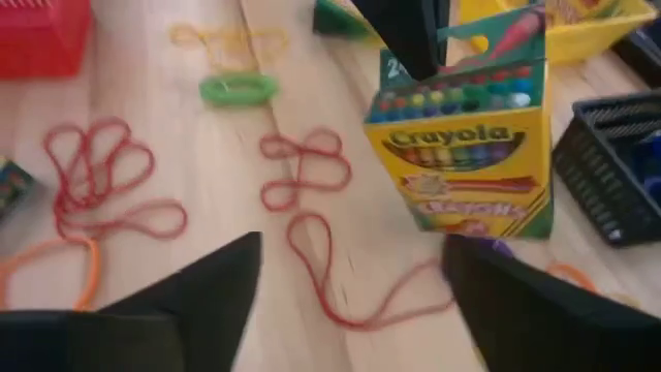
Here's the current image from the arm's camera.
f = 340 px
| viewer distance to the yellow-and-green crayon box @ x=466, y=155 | 0.148 meters |
